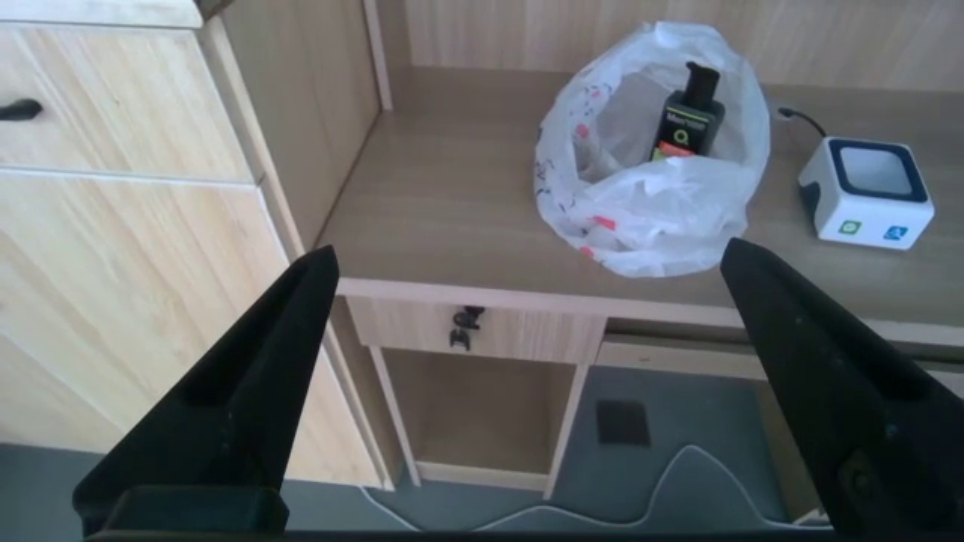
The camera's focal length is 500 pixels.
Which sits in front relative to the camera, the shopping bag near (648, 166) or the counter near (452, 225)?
shopping bag

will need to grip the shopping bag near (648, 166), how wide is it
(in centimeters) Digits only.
25.9

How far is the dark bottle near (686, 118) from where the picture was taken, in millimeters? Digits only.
548

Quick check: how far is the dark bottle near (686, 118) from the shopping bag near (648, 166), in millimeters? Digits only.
188

